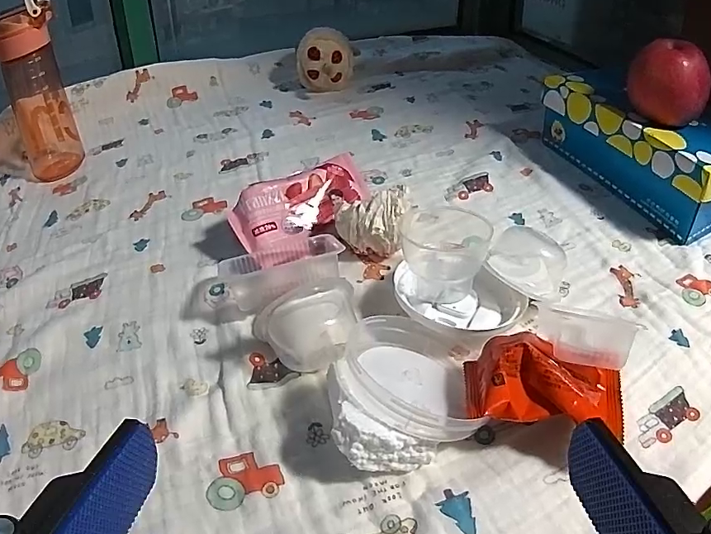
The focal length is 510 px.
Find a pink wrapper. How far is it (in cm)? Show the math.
Position in the image: (291, 205)
Opposite edges: (287, 176), (309, 231)
Size in pixels = sqrt((309 - 287)^2 + (231 - 176)^2) = 59 px
Actual size: about 4.9 cm
Depth = focal length * actual size / size in pixels = 510 * 4.9 / 59 = 42.4 cm
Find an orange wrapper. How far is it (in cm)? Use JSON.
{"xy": [516, 380], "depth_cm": 26.6}
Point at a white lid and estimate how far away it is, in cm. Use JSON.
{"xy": [525, 257], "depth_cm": 37.0}
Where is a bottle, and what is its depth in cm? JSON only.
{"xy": [21, 40], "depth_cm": 41.3}
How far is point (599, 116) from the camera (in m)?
0.438
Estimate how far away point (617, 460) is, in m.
0.087
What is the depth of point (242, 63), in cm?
68.4
